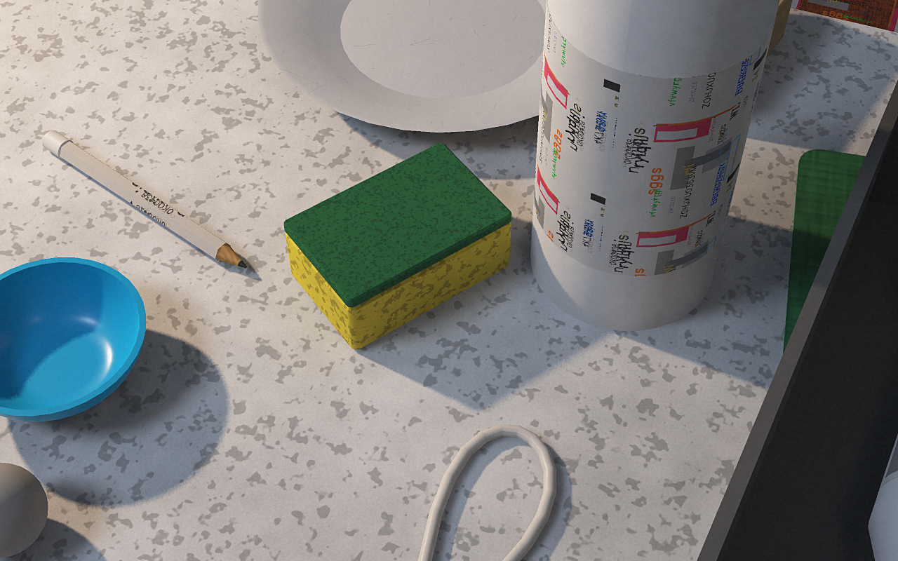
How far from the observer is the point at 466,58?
0.71 meters

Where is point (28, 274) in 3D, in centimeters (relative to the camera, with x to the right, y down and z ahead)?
(-19.0, -0.3, 58.6)

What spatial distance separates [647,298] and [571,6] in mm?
155

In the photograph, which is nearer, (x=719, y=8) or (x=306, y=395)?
(x=719, y=8)

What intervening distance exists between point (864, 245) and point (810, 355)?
0.07 metres

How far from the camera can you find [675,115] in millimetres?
489

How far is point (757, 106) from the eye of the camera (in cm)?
68.8

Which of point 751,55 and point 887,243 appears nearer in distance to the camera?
point 751,55

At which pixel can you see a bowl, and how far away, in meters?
[65, 336], 0.590 meters

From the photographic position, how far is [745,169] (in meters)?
0.66

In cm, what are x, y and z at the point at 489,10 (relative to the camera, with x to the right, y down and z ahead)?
(2.3, -15.3, 73.2)

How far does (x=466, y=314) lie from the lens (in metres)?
0.60

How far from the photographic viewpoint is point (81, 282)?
591mm

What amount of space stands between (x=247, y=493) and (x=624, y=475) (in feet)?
0.52

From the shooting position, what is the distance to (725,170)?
1.740 feet

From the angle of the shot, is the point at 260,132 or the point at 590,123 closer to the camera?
the point at 590,123

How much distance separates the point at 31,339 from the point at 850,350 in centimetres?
37.0

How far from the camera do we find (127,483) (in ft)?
1.79
